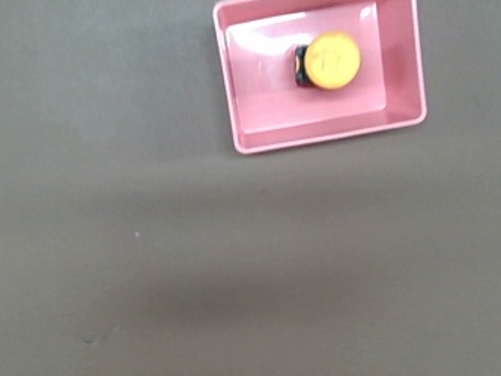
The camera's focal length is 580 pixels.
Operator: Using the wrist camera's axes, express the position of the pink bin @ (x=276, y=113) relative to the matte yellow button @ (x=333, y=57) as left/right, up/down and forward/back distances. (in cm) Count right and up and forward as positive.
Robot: -3.1, -2.0, 8.7
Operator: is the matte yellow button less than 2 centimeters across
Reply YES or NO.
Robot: NO
